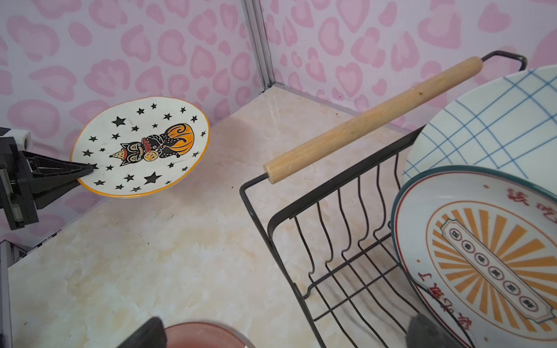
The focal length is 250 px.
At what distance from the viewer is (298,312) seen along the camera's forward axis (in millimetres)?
313

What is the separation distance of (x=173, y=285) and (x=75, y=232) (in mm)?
275

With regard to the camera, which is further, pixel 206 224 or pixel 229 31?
pixel 229 31

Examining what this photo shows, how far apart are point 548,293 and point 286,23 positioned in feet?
2.129

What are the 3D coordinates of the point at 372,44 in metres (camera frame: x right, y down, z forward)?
(0.183, -0.234, 0.491)

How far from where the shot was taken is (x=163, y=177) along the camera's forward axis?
1.262 ft

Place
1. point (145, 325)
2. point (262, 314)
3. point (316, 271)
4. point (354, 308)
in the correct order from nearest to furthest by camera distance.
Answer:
point (145, 325) < point (354, 308) < point (262, 314) < point (316, 271)

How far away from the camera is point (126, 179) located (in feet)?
1.277

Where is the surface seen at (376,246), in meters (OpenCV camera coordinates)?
(0.142, 0.100, 0.349)

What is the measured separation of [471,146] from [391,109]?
0.255 feet

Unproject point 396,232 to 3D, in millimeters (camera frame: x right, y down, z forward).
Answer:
(144, 67, 293)

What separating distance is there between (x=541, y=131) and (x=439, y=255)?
14.5cm

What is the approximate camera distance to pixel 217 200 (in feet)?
1.567

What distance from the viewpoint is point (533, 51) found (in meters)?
0.329

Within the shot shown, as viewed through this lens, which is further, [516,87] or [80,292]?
[80,292]

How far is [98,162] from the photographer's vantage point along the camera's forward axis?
40.7 centimetres

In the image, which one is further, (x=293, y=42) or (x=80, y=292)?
(x=293, y=42)

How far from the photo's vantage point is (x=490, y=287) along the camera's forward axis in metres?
0.219

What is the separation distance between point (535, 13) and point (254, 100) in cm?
54.8

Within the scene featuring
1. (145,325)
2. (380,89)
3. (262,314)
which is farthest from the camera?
(380,89)

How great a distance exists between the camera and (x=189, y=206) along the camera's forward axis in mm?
481

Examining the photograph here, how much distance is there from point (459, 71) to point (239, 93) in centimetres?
61.0

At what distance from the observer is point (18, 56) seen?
1.473ft
